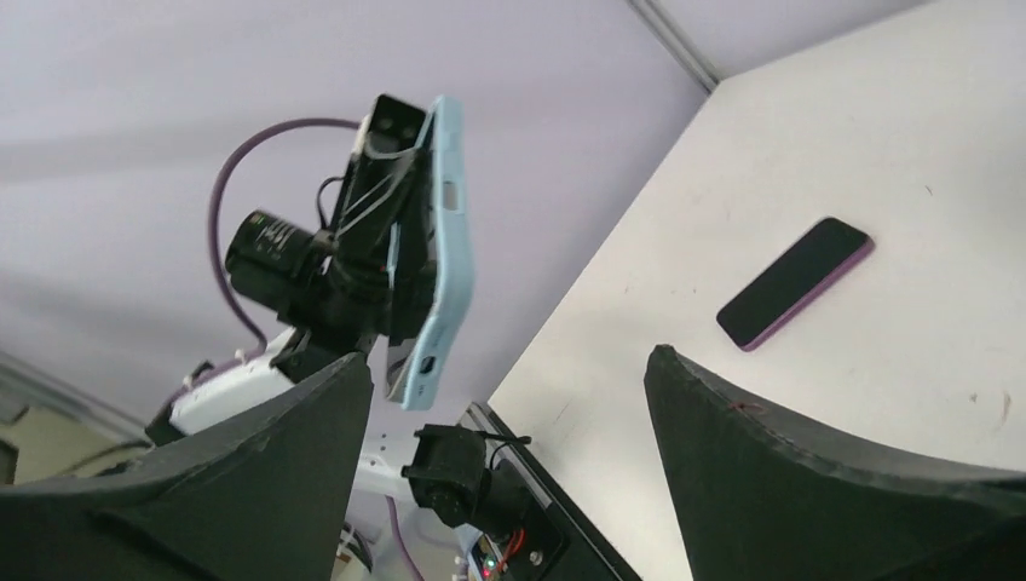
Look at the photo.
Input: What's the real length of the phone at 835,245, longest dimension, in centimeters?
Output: It's about 14.6 cm long.
